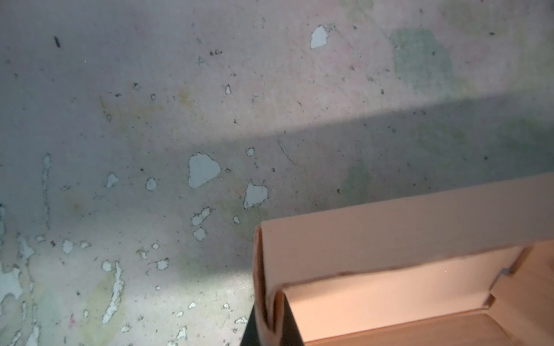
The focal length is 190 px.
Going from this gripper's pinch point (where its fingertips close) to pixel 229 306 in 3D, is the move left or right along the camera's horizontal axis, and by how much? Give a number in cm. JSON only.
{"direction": "left", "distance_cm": 2.6}

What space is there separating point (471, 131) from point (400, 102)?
0.165ft

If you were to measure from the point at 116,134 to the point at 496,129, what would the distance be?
9.31 inches

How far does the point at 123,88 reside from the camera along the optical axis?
11.3 centimetres

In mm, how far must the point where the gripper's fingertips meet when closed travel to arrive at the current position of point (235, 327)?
57

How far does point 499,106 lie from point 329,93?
0.110 meters

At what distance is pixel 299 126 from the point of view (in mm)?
119

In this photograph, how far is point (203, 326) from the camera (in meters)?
0.131

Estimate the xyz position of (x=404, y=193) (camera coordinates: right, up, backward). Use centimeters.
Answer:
(8.8, -0.3, -12.7)

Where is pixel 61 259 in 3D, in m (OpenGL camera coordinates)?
(-0.131, -0.041, -0.122)

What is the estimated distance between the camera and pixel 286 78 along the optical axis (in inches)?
4.57

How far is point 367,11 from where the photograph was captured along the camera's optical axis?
114 millimetres

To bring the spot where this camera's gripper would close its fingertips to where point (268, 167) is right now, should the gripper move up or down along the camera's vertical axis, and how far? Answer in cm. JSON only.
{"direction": "up", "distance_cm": 6.3}

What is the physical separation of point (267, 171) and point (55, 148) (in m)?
0.126

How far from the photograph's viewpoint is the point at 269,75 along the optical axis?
116 mm

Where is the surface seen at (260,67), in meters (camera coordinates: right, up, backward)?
(-0.005, 0.067, -0.115)

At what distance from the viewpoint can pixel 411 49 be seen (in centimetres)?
11.8

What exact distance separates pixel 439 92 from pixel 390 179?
0.058m

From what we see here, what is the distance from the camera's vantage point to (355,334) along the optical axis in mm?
128

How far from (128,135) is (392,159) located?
0.163m

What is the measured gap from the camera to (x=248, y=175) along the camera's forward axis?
12.1 cm

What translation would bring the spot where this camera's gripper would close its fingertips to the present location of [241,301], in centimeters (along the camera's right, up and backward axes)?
(-1.8, -1.9, -3.6)
